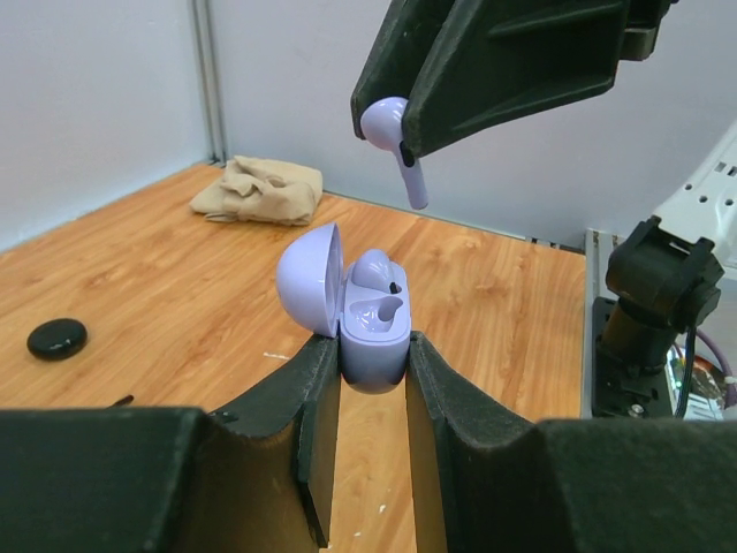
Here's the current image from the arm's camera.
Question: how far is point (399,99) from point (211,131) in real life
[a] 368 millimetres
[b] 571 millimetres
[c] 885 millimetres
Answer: [c] 885 millimetres

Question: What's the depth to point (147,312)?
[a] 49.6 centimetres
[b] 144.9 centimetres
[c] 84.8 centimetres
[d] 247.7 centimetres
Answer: [a] 49.6 centimetres

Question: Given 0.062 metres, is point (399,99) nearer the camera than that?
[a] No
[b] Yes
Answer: [a] No

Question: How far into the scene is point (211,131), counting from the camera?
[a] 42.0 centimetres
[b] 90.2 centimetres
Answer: [b] 90.2 centimetres

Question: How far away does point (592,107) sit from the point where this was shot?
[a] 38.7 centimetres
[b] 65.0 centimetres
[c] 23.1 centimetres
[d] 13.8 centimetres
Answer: [b] 65.0 centimetres

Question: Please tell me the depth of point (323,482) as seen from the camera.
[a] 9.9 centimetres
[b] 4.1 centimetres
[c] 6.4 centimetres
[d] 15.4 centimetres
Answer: [a] 9.9 centimetres

